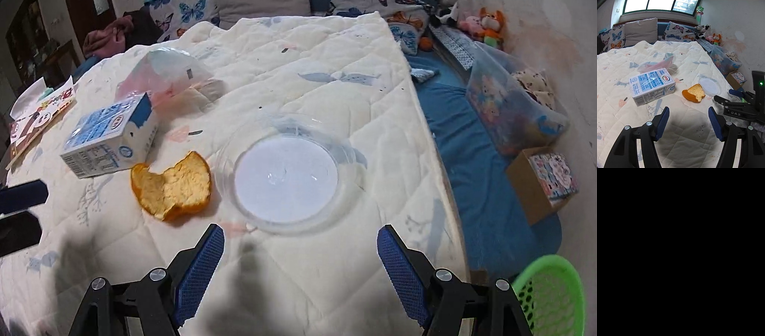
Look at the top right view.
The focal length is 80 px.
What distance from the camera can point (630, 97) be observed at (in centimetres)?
17.7

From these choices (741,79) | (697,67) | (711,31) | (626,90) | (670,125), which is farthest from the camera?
(711,31)

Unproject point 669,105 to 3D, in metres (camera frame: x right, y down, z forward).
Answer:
(-0.028, 0.052, 0.190)

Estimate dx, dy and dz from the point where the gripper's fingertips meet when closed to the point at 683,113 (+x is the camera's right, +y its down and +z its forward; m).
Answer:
(-0.006, 0.030, 0.054)

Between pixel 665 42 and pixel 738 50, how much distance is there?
104.5 cm

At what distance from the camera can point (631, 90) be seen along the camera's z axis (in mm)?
147

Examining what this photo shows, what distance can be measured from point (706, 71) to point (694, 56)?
4.48 inches

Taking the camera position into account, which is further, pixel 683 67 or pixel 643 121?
pixel 683 67

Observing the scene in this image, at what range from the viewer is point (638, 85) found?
0.519 ft

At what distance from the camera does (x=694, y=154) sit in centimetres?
11.7

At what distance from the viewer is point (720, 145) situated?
133 mm

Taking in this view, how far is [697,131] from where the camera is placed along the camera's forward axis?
157 millimetres

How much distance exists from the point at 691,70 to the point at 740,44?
1.07m

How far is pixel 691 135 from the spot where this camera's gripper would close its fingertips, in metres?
0.07

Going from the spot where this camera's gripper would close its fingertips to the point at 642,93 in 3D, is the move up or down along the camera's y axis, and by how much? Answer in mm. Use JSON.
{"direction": "up", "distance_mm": 22}

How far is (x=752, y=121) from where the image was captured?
10.0 centimetres

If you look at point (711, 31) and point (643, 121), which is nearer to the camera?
point (643, 121)

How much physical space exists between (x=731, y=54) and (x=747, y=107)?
0.99m

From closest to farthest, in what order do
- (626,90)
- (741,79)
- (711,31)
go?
(626,90) → (741,79) → (711,31)

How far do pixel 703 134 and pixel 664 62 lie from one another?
20.2 cm

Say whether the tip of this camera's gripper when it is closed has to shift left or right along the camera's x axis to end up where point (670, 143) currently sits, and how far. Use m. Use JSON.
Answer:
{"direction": "left", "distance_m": 0.036}

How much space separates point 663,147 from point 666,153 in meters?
0.02

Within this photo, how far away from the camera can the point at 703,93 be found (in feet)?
0.71

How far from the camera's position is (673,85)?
7.58 inches

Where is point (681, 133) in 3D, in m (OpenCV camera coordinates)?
(-0.002, 0.107, 0.147)

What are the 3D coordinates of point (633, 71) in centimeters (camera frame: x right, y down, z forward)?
(-16.4, -4.3, 23.8)

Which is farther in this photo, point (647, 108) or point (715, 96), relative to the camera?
point (715, 96)
